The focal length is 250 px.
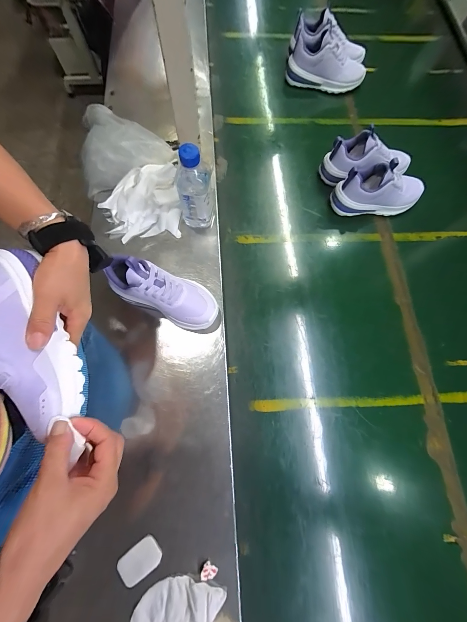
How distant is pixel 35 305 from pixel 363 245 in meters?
0.599

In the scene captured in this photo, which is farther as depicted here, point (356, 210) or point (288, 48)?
point (288, 48)

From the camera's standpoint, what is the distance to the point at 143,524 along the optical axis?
1.278 ft

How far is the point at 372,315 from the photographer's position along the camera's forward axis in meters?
0.519

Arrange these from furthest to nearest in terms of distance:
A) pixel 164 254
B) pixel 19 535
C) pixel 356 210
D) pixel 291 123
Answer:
pixel 291 123
pixel 356 210
pixel 164 254
pixel 19 535

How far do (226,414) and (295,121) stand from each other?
0.738 metres

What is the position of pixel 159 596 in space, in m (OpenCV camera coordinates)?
(-0.106, 0.410, 0.362)

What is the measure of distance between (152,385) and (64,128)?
198.2 centimetres

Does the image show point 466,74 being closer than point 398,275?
No

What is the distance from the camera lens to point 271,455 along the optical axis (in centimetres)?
44.7

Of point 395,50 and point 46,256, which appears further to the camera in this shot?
point 395,50

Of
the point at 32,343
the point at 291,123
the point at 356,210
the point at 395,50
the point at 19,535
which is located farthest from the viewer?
the point at 395,50

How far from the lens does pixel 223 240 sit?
559mm

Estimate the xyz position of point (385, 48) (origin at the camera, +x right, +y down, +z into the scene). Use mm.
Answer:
(484, -839, 805)

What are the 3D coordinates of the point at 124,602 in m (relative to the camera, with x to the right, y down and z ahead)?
(-0.155, 0.414, 0.357)

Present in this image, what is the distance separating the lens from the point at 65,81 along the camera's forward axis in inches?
58.46

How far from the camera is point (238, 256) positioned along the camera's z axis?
21.72 inches

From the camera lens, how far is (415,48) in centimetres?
79.6

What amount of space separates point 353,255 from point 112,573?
0.697m

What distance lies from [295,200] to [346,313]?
0.293 metres

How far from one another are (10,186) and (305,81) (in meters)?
0.777

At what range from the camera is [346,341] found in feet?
1.654

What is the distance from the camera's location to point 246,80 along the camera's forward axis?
75.1 cm
